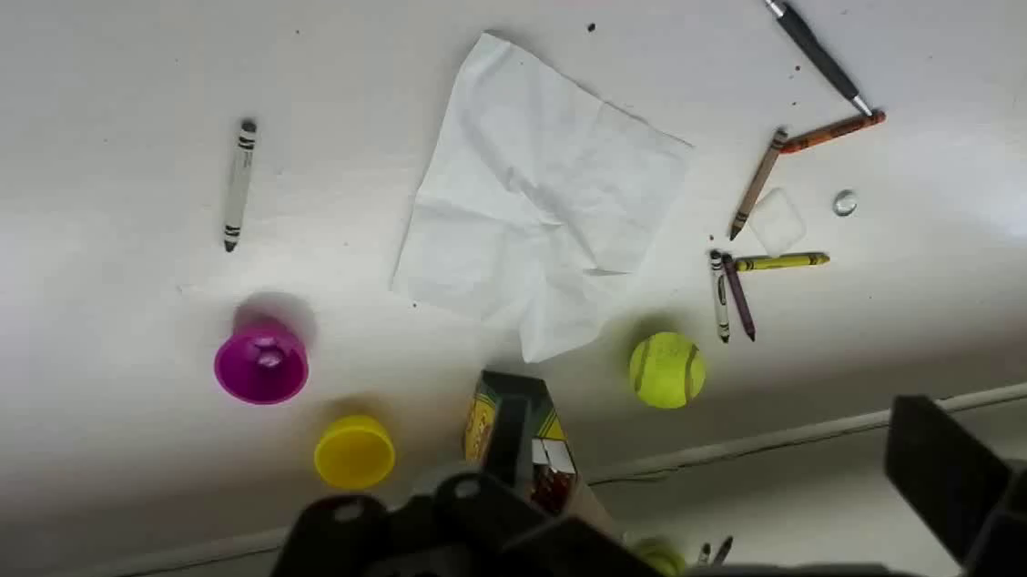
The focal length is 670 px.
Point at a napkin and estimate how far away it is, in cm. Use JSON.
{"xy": [546, 191], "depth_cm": 48.3}
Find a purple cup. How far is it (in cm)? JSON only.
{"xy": [262, 365], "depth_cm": 48.6}
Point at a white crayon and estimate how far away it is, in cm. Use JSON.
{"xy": [238, 187], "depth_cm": 43.3}
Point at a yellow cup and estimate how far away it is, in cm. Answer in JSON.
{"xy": [354, 453], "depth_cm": 51.8}
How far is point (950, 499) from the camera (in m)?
0.14
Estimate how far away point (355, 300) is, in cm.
48.9
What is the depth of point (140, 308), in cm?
45.5
